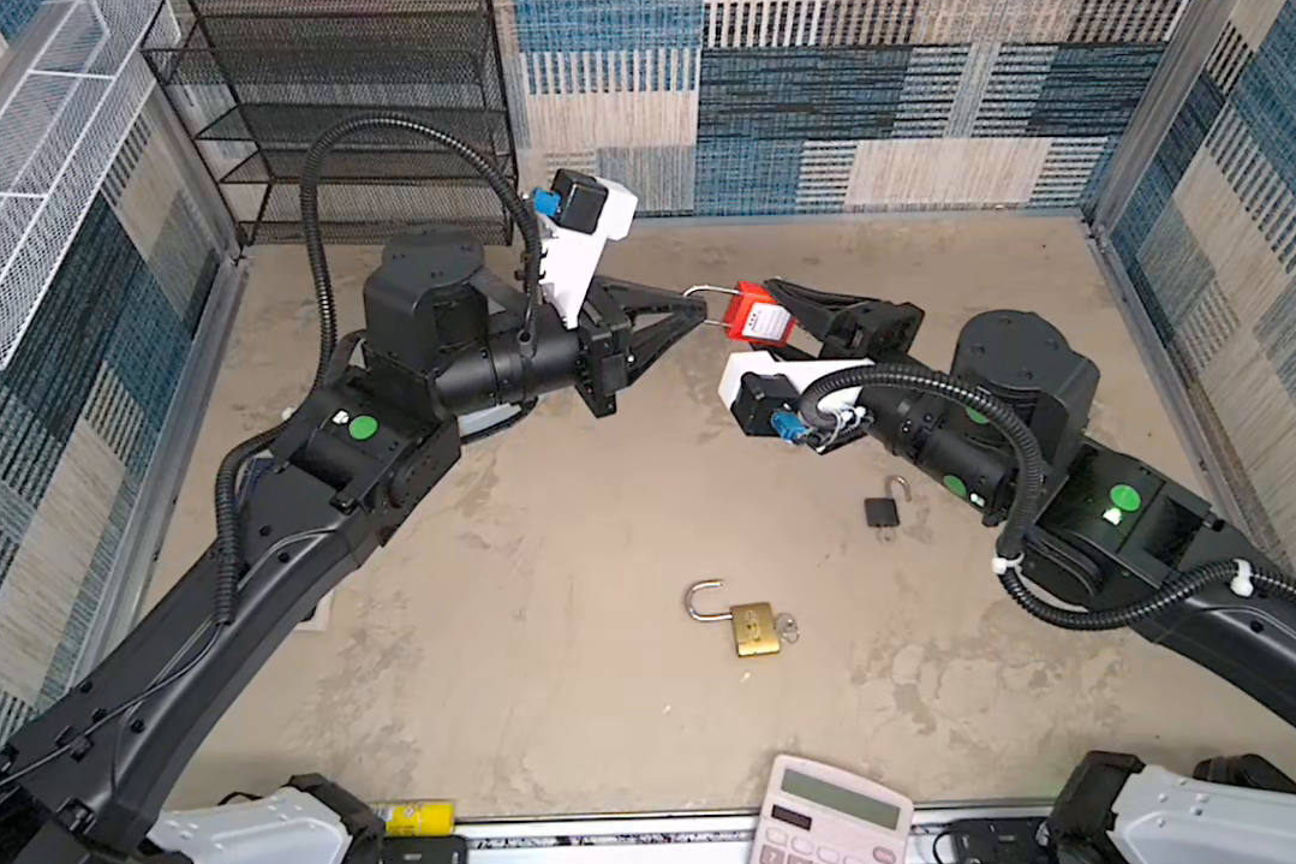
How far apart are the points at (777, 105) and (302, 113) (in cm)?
59.6
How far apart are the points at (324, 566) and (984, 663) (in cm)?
65.8
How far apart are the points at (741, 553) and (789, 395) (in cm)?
38.0
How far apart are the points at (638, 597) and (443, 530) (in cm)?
21.5
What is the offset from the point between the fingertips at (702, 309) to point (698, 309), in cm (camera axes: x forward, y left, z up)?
-0.6, 0.3, 0.0
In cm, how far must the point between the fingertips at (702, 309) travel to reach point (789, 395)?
8.7
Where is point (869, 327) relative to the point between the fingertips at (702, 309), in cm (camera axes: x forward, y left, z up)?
-8.1, -9.6, -1.1
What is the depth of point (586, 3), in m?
1.03
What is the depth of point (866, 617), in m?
0.89
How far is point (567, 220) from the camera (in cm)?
55.1
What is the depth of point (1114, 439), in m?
1.02
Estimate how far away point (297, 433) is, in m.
0.51
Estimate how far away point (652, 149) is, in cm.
120.2
